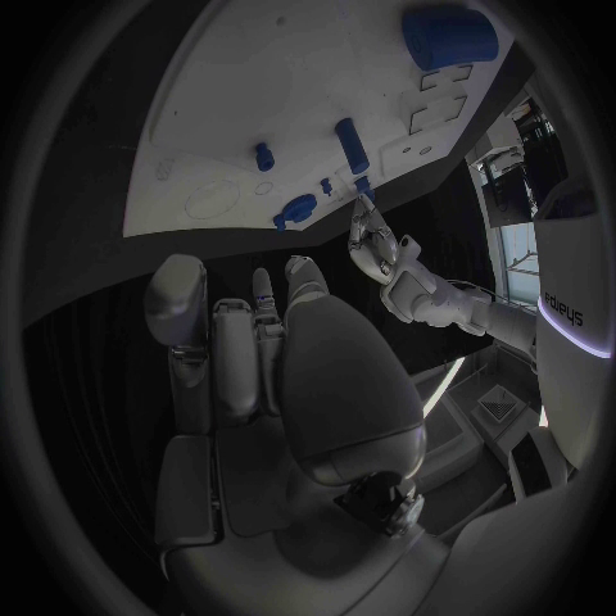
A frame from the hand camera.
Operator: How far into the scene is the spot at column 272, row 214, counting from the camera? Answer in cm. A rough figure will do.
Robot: Measured from the camera, the spot at column 272, row 214 is 27 cm away.
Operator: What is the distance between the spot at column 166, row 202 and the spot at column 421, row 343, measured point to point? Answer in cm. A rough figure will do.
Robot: A string stretched from the spot at column 166, row 202 to the spot at column 421, row 343 would measure 143 cm.
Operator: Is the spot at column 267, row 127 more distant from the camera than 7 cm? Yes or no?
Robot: yes
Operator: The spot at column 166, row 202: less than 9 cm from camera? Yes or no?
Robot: no
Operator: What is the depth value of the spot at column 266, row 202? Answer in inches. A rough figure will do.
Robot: The z-distance from the camera to the spot at column 266, row 202 is 9 in.
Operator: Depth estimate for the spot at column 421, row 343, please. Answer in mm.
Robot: The spot at column 421, row 343 has a depth from the camera of 1098 mm.
